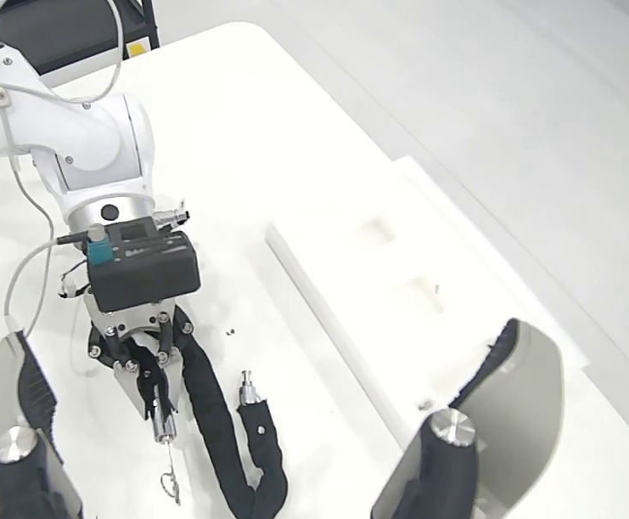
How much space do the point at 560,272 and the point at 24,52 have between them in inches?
59.76

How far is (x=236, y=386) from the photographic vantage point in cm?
40.3

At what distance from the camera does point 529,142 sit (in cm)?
148.1

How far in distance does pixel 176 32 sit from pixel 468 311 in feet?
5.14

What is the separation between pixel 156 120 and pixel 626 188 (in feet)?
4.96

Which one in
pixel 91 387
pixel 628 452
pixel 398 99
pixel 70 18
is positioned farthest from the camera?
pixel 398 99

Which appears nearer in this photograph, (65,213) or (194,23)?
(65,213)

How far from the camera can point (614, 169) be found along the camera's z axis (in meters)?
1.48

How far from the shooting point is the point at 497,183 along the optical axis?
1.37 m

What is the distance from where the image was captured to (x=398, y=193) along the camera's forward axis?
1.676ft

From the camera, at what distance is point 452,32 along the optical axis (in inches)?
67.94

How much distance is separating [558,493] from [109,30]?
1197 millimetres

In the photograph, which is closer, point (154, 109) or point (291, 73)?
point (154, 109)

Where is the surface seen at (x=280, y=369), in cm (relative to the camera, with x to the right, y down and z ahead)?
(-3.8, 11.7, 42.0)

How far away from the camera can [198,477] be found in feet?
1.16

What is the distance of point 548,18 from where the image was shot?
1.87 m

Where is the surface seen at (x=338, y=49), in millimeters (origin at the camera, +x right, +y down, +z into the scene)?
(77, -771, 1589)

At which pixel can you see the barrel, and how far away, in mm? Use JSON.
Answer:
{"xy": [165, 433], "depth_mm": 305}
